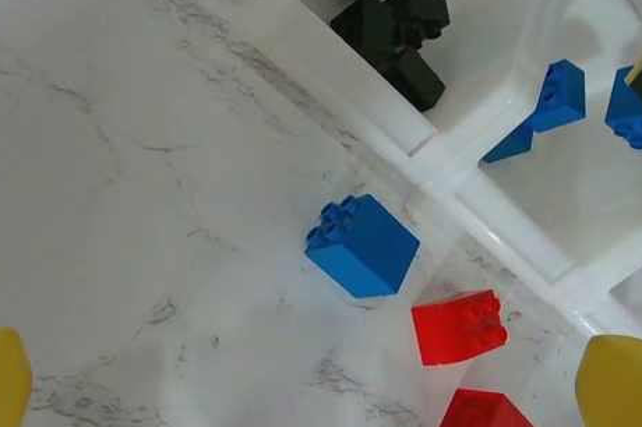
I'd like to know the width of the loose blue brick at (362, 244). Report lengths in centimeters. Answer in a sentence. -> The loose blue brick at (362, 244) is approximately 5.2 cm in width.
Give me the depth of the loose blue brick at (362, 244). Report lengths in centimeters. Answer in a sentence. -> In camera coordinates, the loose blue brick at (362, 244) has a depth of 25.1 cm.
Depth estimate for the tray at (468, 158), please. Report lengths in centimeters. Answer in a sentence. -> The camera sees the tray at (468, 158) at a depth of 27.4 cm.
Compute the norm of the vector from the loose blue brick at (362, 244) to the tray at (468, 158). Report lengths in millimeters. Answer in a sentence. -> Measured point to point, the loose blue brick at (362, 244) and the tray at (468, 158) are 73 mm apart.
